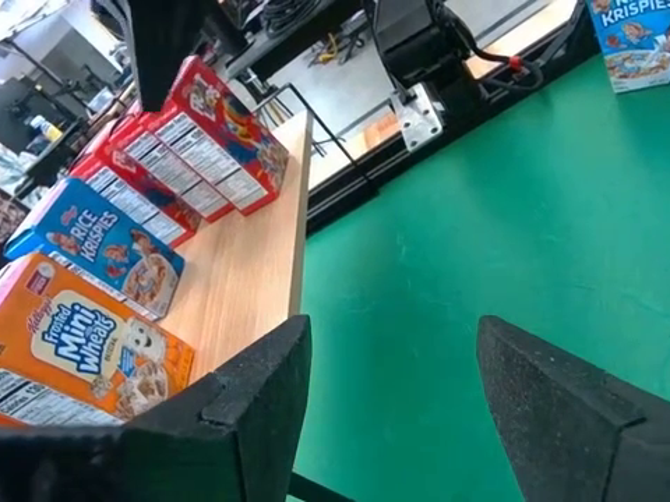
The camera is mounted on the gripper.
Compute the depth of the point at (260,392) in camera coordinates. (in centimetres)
6.8 cm

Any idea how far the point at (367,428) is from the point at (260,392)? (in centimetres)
33.7 cm

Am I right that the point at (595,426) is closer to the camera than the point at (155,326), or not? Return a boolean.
true

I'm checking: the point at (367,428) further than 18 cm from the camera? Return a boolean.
true

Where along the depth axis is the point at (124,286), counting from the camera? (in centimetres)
37.6 cm

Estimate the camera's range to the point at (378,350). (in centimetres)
42.5 cm

